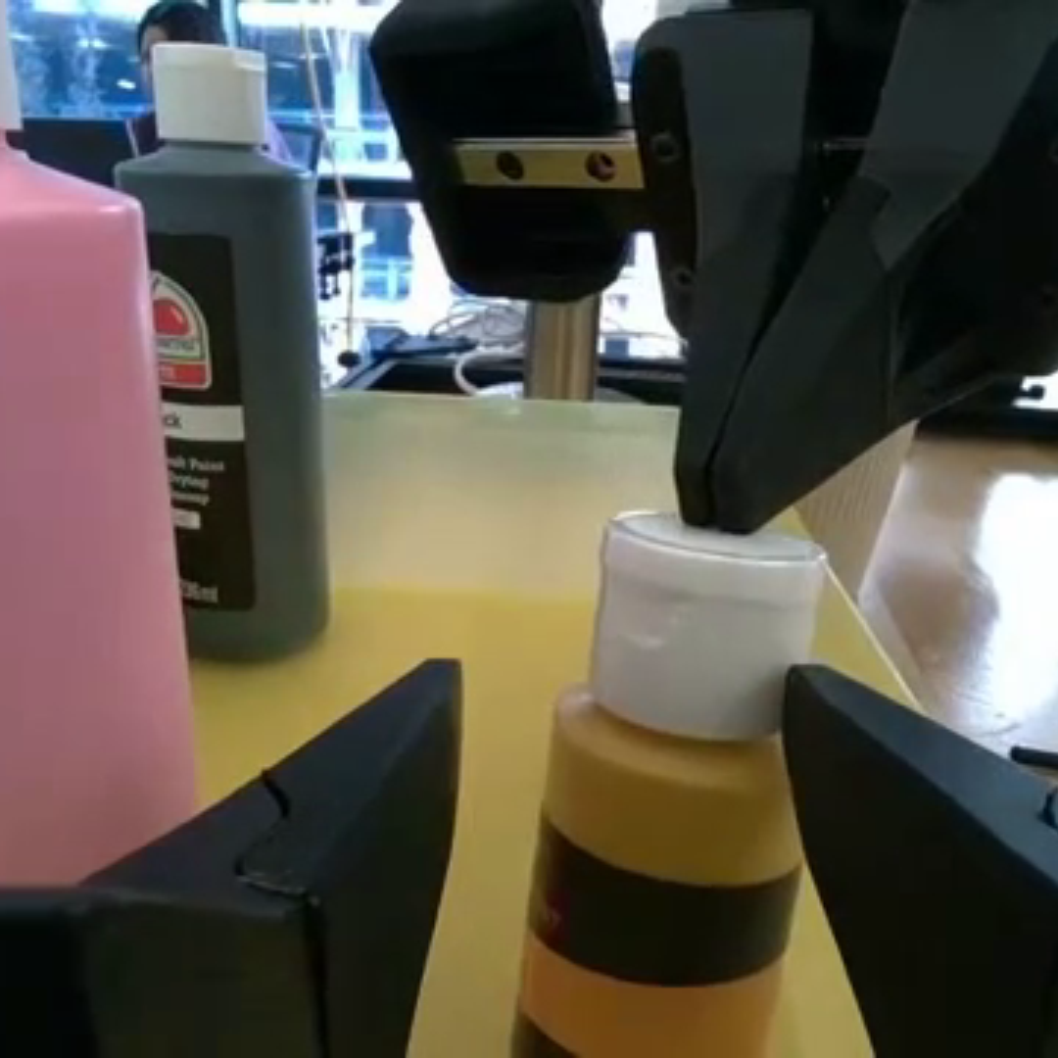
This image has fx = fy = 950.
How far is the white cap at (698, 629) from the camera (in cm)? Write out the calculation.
Actual size ≈ 2.5 cm
Opposite edges: (598, 612), (812, 649)
Size in the image = √((812 − 598)² + (649 − 612)²) = 217 px
Distance = focal length × actual size ÷ size in the image = 950 × 2.5 ÷ 217 = 10.9 cm
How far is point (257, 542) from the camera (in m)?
0.266
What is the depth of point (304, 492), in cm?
27.6
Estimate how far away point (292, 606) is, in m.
0.277
